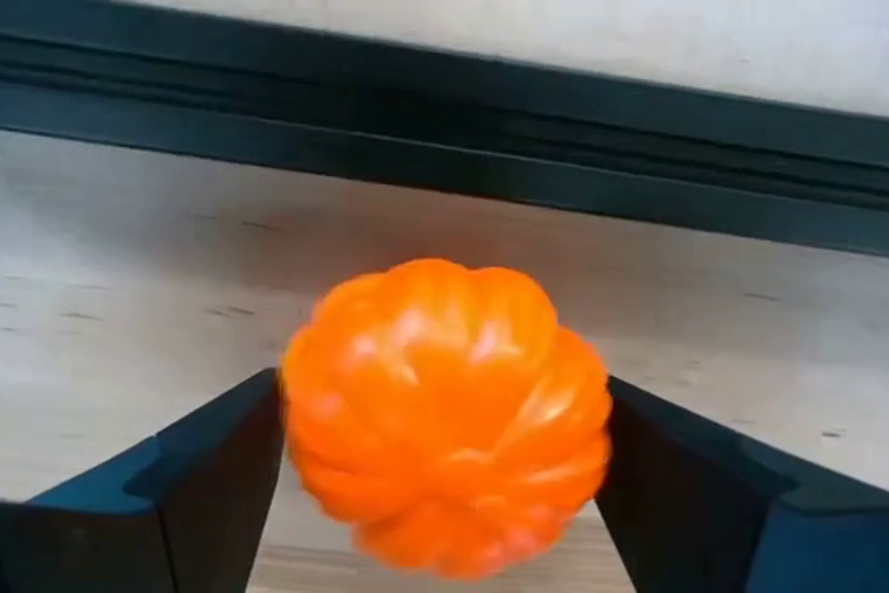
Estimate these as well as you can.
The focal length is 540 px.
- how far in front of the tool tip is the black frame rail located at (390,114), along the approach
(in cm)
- 0.6 cm from the fingertips.
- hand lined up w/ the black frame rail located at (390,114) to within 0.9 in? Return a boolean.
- False
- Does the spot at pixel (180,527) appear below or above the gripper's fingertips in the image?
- The spot at pixel (180,527) appears below the gripper's fingertips in the image.
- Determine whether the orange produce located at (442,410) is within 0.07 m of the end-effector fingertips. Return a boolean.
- True
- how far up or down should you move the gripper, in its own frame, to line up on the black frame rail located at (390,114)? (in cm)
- It's 5.3 cm up in the gripper's frame.
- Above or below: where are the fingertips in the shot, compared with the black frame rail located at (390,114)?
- The fingertips appear below the black frame rail located at (390,114) in the shot.
